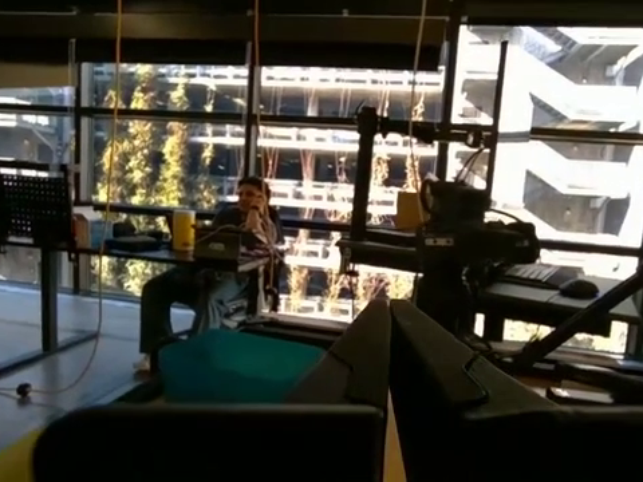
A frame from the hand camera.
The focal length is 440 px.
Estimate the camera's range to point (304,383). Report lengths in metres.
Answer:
0.06 m
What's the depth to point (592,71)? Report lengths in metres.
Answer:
2.87 m
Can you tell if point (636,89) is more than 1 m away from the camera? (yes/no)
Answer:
yes
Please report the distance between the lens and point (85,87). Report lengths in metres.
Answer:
3.50 m
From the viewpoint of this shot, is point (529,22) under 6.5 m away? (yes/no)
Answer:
yes
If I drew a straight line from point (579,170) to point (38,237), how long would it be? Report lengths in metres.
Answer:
3.37 m
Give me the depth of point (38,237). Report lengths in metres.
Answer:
2.31 m
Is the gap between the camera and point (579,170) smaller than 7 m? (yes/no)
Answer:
yes
